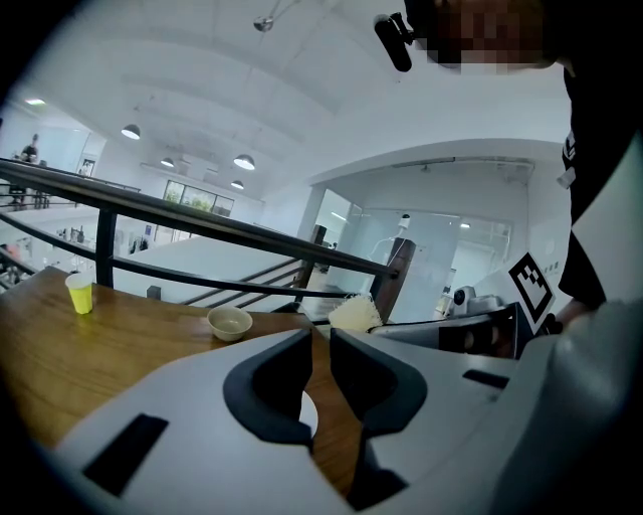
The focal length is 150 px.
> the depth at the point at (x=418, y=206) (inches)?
Somewhere near 118.8 in.
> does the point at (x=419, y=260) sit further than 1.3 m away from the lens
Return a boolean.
True
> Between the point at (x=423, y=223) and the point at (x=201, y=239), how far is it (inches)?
Roughly 162.6 in in a straight line.
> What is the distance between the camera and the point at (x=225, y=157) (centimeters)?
Roughly 396.3 cm from the viewpoint.
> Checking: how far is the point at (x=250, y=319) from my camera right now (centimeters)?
38.2 cm or so.
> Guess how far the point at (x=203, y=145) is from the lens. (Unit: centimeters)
I'd say 333.8 cm.
